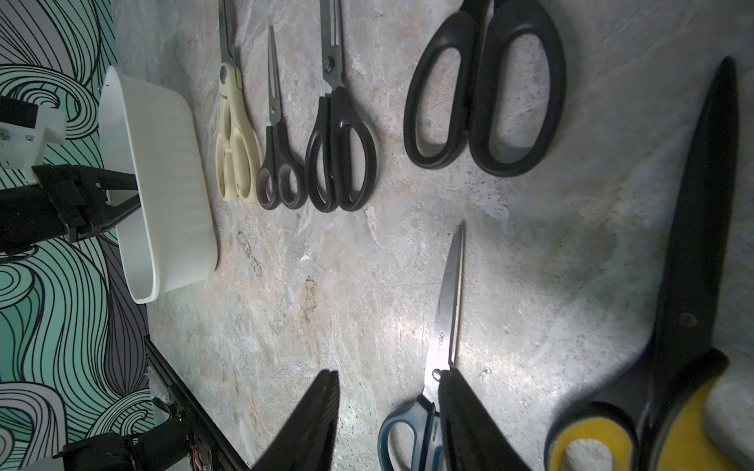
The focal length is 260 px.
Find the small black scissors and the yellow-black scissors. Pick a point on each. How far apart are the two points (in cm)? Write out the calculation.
Small black scissors: pixel (519, 17), depth ≈ 10.3 cm
Yellow-black scissors: pixel (642, 414), depth ≈ 9.8 cm
Offset in the image plane ≈ 14.9 cm
Depth offset = 10.3 − 9.8 = 0.5 cm
Distance = √(offset in the image plane² + depth offset²) = √(14.9² + 0.5²) = 14.9 cm
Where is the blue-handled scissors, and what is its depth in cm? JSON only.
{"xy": [417, 413], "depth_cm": 15.9}
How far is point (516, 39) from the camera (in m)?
0.111
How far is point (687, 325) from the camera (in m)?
0.088
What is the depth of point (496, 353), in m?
0.133
